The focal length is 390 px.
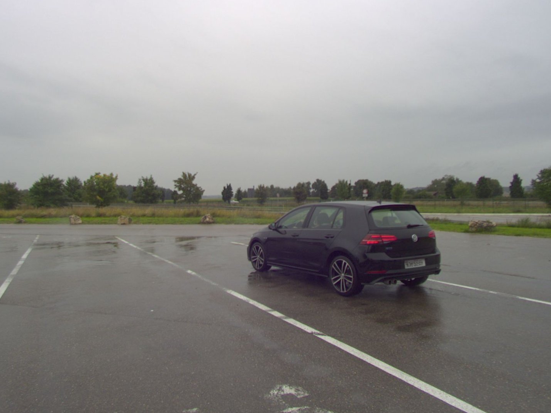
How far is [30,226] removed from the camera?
89.7 ft

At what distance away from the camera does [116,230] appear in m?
22.6

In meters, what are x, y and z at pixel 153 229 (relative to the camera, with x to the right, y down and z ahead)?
(-7.49, 1.37, 22.98)

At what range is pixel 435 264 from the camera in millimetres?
5695

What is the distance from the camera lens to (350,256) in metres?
6.25

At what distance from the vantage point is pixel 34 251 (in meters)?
12.6

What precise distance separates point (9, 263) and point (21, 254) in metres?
2.41

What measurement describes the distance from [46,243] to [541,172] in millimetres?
48927

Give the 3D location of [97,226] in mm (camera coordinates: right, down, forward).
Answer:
(-12391, 1373, 25868)

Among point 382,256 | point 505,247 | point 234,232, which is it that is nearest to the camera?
point 382,256

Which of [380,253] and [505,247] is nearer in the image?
[380,253]

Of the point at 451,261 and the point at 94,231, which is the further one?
the point at 94,231

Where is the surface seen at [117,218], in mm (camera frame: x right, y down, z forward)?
(-12587, 905, 29605)

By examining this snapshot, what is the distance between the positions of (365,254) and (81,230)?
21.7m

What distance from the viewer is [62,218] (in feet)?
102

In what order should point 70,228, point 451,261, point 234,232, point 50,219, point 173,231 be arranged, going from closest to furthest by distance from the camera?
point 451,261
point 234,232
point 173,231
point 70,228
point 50,219

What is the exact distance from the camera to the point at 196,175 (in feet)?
255

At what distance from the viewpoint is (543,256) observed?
31.9ft

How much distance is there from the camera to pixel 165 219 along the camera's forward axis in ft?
91.3

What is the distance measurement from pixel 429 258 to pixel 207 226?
63.9ft

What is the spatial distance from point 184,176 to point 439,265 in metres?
72.7

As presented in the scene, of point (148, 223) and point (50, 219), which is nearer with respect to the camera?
point (148, 223)

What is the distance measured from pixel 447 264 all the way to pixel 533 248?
6554 mm
